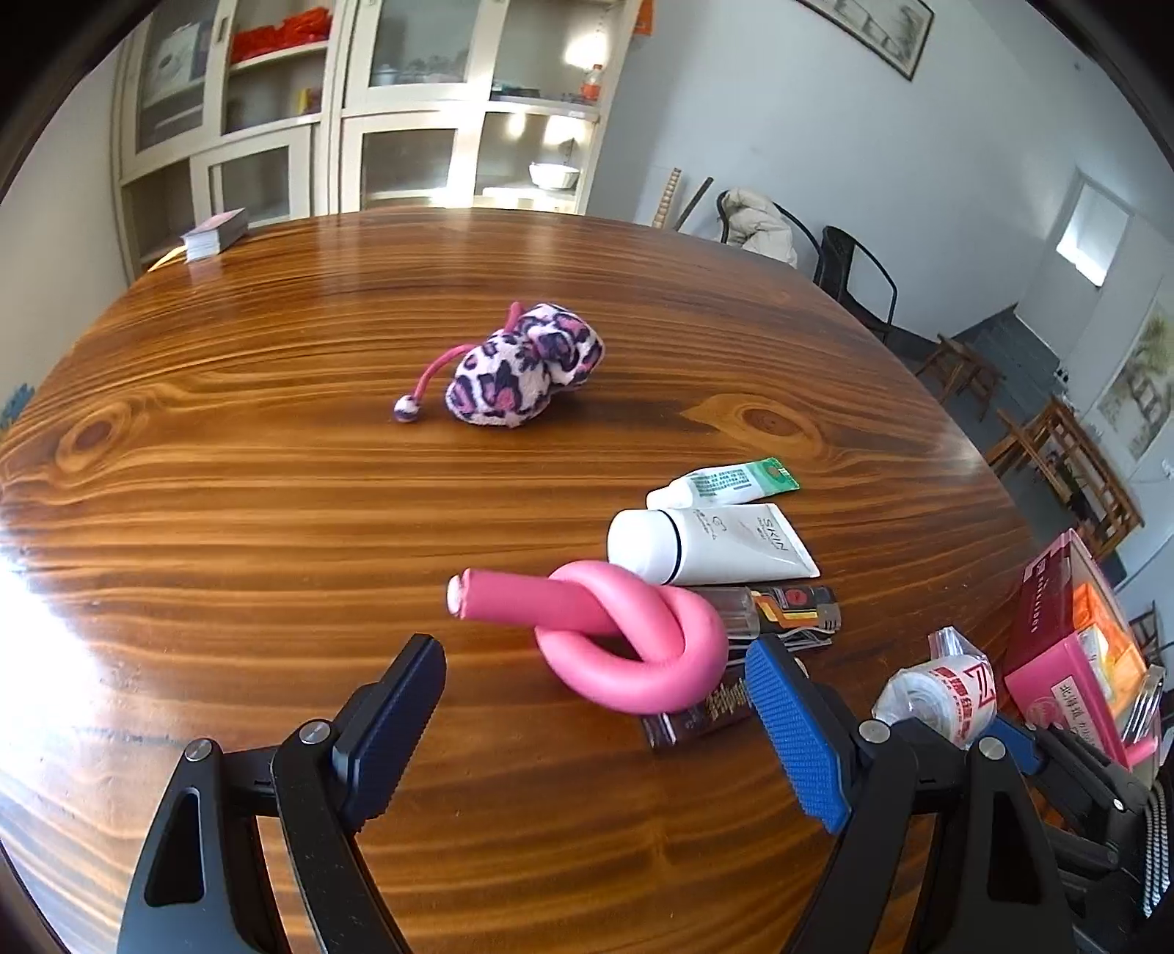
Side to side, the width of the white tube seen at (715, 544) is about 3.0cm.
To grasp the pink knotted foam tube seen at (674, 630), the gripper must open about 4.0cm.
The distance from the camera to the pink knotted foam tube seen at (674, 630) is 12.9cm.
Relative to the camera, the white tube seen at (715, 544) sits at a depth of 16.5cm.
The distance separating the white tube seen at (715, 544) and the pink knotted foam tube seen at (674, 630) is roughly 4.7cm.
